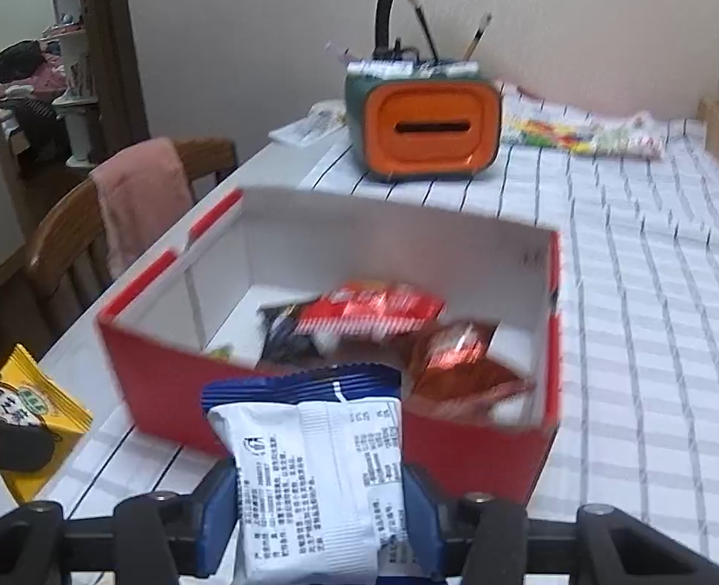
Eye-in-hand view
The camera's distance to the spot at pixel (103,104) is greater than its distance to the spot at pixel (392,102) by 76.1 inches.
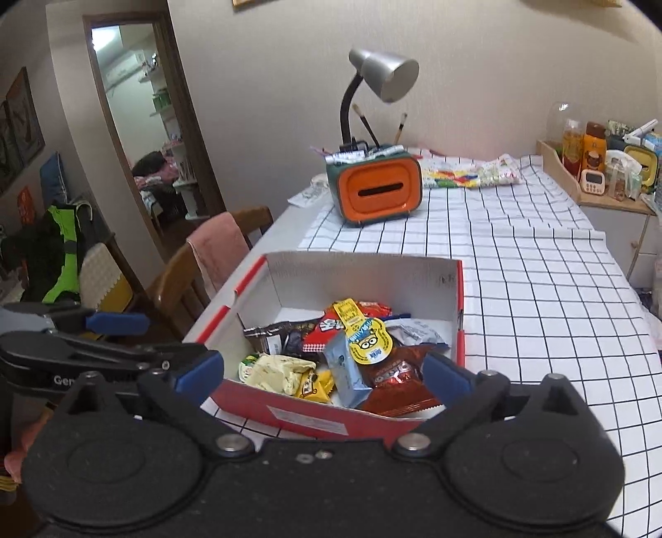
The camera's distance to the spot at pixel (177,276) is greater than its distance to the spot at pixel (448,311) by 10.3 inches.
